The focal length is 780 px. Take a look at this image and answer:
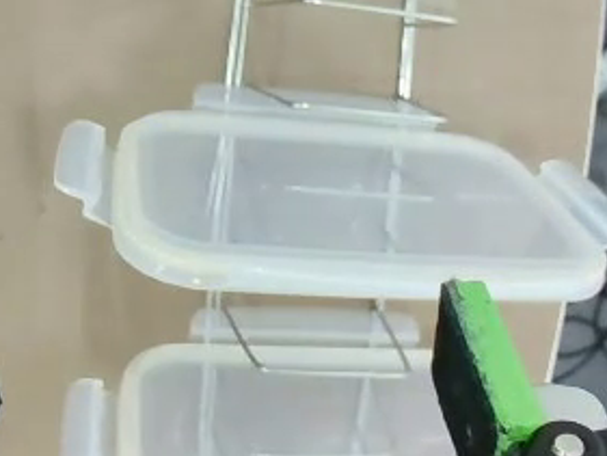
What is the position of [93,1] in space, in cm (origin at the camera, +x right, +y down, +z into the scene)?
(-10.1, -10.9, 36.0)

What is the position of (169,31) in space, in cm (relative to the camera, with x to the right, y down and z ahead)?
(-6.5, -9.5, 37.2)

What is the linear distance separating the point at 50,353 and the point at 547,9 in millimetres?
327

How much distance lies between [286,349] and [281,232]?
0.175 m

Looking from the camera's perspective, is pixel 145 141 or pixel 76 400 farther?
pixel 76 400

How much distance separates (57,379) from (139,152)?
16.8 centimetres

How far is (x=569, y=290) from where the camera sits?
279 mm

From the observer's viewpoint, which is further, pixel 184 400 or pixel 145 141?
pixel 184 400

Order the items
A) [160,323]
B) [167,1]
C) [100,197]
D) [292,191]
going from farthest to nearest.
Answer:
1. [160,323]
2. [167,1]
3. [292,191]
4. [100,197]

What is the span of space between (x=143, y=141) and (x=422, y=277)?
13.0 centimetres

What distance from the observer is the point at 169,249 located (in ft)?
0.795

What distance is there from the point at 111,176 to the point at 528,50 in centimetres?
24.7

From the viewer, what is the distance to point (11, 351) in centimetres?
39.7

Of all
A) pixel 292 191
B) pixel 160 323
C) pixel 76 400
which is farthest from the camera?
pixel 160 323

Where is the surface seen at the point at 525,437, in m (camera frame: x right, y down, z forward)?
(0.031, 0.029, 0.103)

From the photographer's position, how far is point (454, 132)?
41.7cm

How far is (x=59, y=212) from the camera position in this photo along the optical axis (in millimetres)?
385

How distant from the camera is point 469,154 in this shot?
363 mm

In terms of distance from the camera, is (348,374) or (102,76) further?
(348,374)

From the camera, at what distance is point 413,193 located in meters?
0.314

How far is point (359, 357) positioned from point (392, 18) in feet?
0.604

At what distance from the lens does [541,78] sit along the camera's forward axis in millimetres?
421

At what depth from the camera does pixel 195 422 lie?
1.134ft
